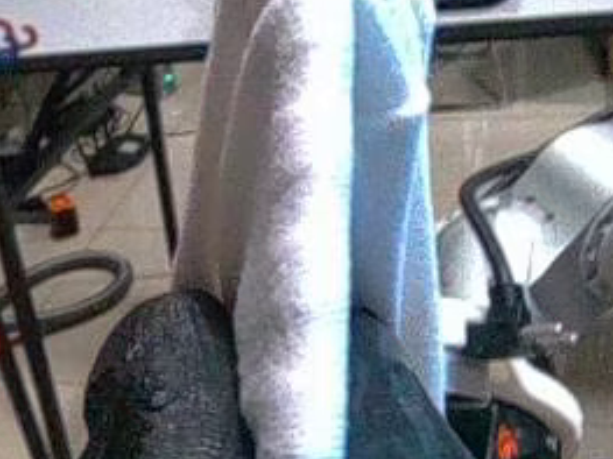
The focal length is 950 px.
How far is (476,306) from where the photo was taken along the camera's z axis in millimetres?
341

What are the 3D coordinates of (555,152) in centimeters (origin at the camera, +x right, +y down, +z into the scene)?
(9.5, -2.9, 38.6)

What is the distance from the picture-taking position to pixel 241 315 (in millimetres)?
72

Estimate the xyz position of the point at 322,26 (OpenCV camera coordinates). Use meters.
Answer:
(0.001, -0.015, 0.074)

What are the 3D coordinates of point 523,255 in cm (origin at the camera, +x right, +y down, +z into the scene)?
(7.8, 1.0, 36.2)

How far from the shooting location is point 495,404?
13.26 inches

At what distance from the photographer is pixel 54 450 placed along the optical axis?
52.60 inches

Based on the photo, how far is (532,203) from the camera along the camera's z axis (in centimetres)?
37.8

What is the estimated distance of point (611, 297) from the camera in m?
0.373

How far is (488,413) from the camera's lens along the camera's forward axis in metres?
0.326

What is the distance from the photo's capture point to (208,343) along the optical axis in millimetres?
73

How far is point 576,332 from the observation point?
14.69 inches
